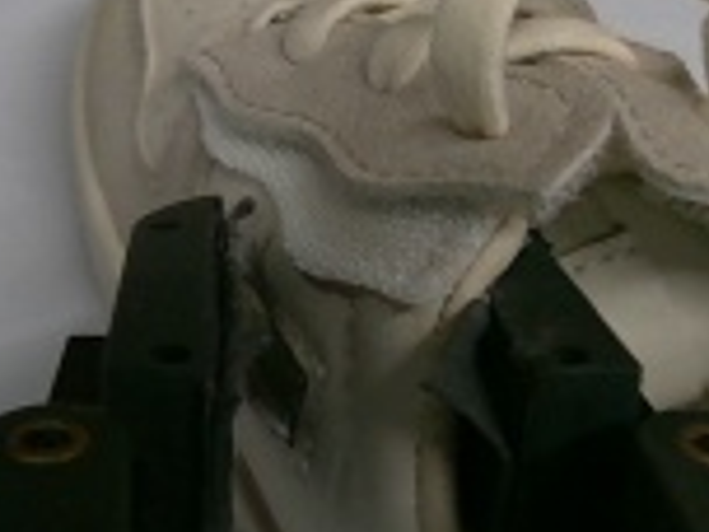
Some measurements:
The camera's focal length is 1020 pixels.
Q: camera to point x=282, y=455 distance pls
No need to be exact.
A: 4 in
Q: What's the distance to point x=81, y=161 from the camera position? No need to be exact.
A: 6 in
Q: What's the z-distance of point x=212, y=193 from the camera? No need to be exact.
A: 4 in
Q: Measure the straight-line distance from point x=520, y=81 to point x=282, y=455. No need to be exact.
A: 2 in
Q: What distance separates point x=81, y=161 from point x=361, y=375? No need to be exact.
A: 3 in
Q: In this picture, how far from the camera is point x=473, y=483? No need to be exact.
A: 4 in
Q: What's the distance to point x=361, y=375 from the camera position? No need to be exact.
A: 4 in
